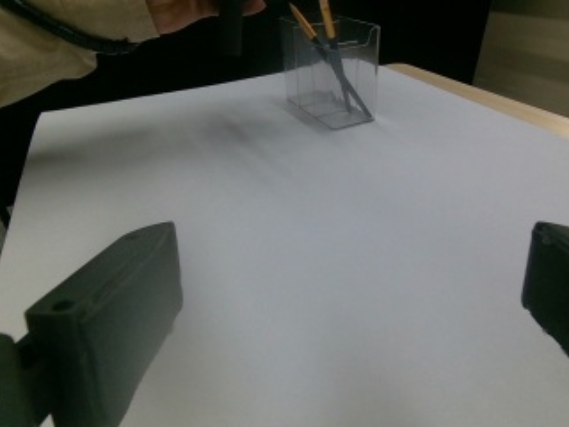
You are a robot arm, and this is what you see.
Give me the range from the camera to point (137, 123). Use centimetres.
48.7 centimetres.
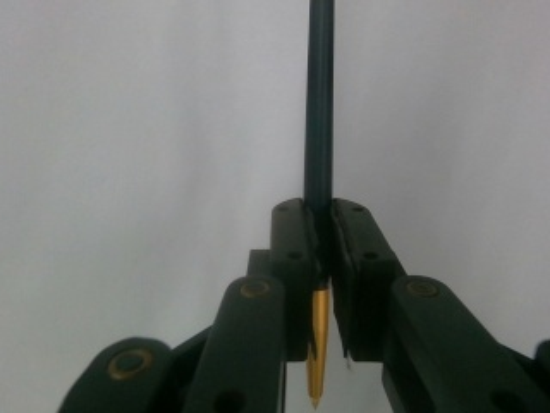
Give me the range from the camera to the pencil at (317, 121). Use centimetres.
9.0 centimetres.
